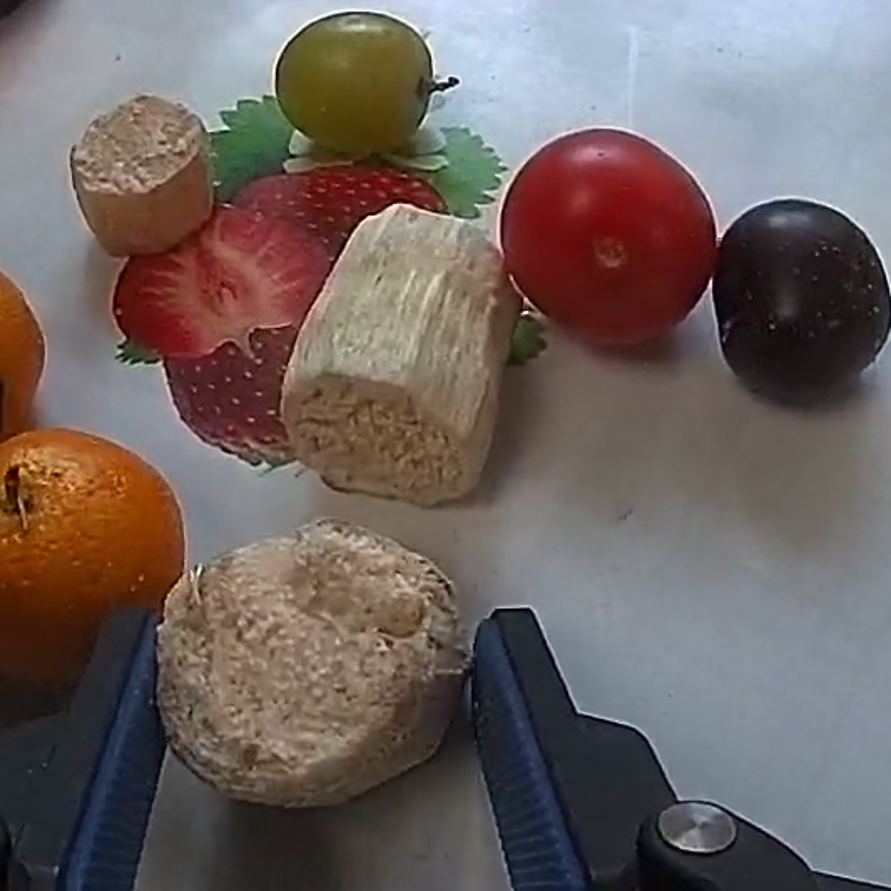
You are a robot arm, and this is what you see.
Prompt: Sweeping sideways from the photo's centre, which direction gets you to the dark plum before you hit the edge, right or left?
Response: right

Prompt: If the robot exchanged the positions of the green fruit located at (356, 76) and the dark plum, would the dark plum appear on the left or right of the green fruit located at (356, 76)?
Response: left

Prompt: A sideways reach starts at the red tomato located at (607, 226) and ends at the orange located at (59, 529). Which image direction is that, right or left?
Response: left

